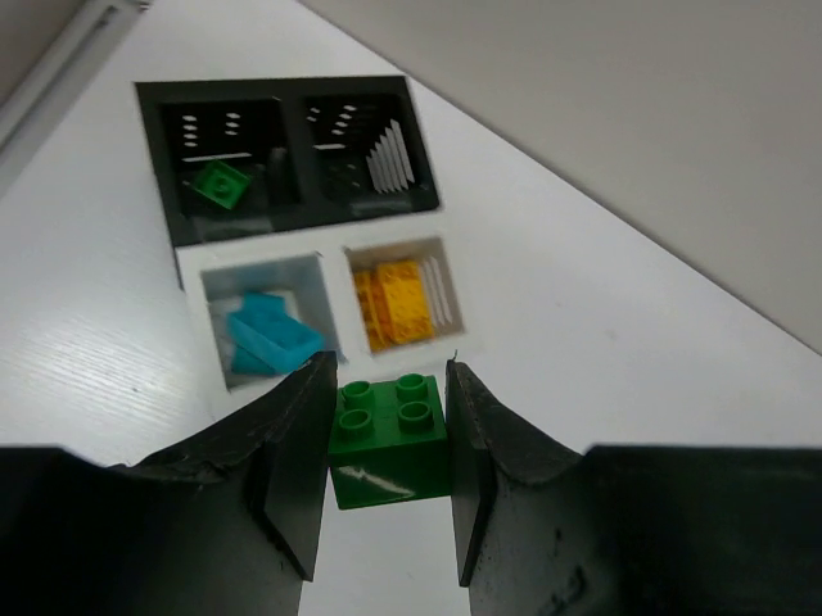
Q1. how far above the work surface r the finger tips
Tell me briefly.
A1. I'd estimate 308 mm.

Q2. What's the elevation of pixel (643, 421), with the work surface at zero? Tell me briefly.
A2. Its height is 0 mm.

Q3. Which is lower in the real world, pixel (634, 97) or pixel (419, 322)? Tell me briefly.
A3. It's pixel (419, 322).

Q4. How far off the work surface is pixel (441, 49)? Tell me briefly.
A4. Its height is 51 mm.

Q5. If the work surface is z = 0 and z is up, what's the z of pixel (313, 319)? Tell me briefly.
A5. Its height is 102 mm.

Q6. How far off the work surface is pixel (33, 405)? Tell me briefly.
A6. Its height is 0 mm.

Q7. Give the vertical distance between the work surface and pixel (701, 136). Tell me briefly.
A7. Its height is 150 mm.

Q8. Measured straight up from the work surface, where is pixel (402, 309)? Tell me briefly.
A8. Its height is 82 mm.

